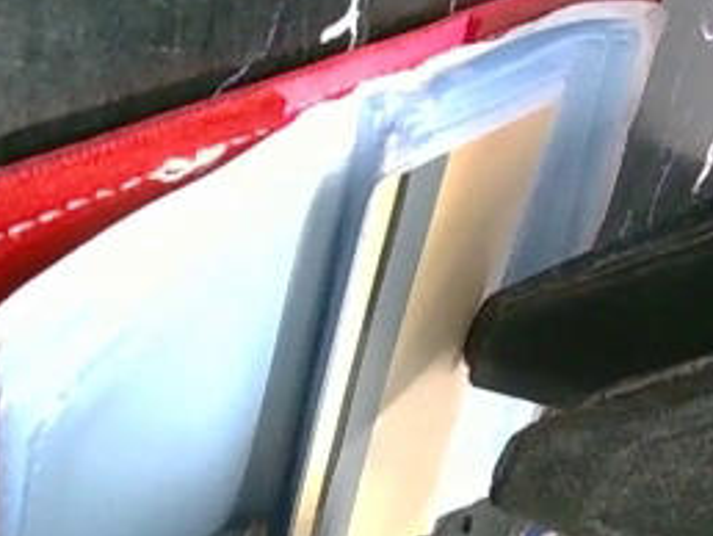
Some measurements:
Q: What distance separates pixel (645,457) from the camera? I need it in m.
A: Its depth is about 0.133 m.
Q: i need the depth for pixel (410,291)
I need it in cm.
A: Pixel (410,291) sits about 14.1 cm away.
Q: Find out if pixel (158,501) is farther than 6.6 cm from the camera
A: Yep
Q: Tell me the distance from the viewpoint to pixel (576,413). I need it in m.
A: Close to 0.135 m.
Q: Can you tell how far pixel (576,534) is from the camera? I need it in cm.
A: Looks like 14.0 cm.
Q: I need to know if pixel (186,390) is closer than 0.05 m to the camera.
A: Nope
